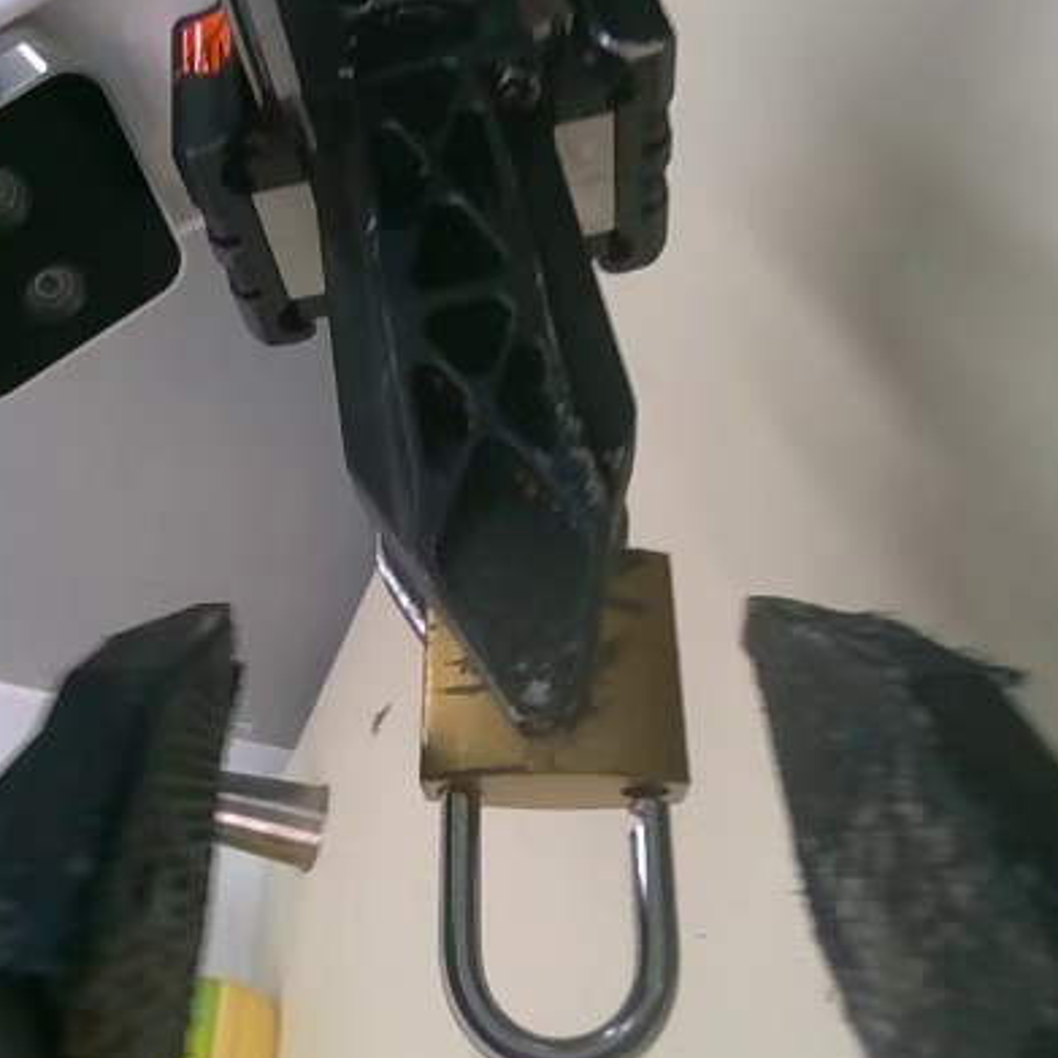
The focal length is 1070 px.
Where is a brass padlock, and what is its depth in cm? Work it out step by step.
Pixel: (615, 756)
Endpoints: (445, 831), (666, 811)
Apparent span = √((666 − 445)² + (831 − 811)²) = 222 px
Real span ≈ 2.2 cm
Distance = focal length × real span ÷ apparent span = 1070 × 2.2 ÷ 222 = 10.6 cm
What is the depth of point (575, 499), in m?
0.094
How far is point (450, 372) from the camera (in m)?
0.095
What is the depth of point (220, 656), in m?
0.100
